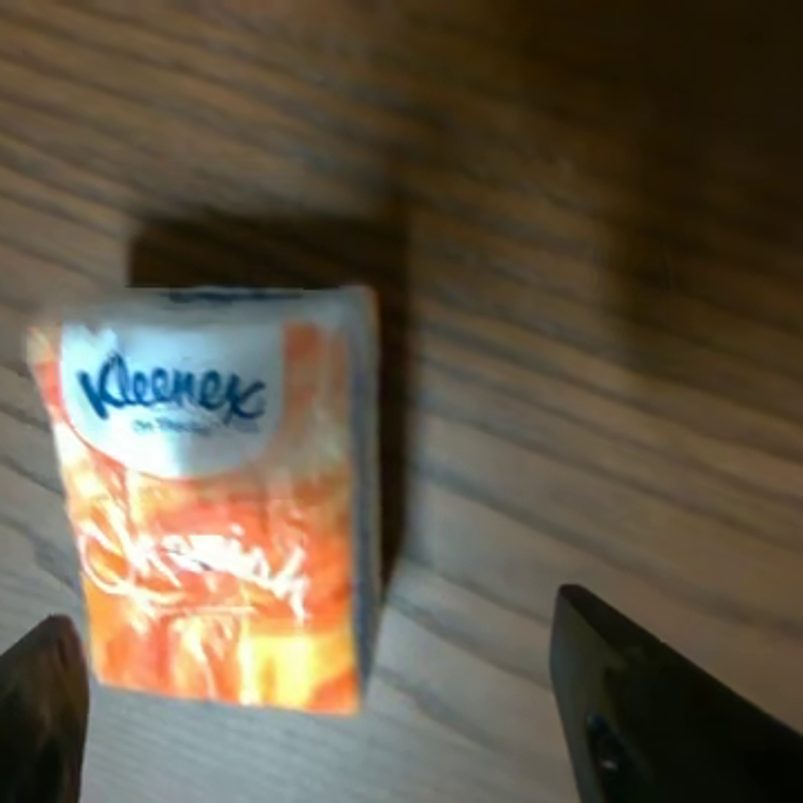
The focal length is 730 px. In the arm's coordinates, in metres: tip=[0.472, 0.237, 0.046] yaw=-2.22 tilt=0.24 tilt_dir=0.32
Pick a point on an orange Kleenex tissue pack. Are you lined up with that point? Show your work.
Orange Kleenex tissue pack: pixel (215, 502)
Where the gripper would land: (321, 584)
Error right in the picture ≈ -0.015 m
Error up in the picture ≈ 0.014 m
Picture right, in the arm's axes = (cos(yaw), sin(yaw)) = (cos(-2.22), sin(-2.22)) = (-0.605, -0.797)
Picture up, in the arm's axes = (-sin(yaw), cos(yaw)) = (0.797, -0.605)
Move = error right * picture right + error up * picture up = -0.015 * (-0.605, -0.797) + 0.014 * (0.797, -0.605) = (0.020, 0.003) m
Goal = tip + move = (0.472, 0.237) + (0.020, 0.003) = (0.492, 0.240) m
Distance to move = sqrt(0.020^2 + 0.003^2) = 0.02022 m
Lined up (within 0.02 m)? 0.02022 >= 0.02, so no
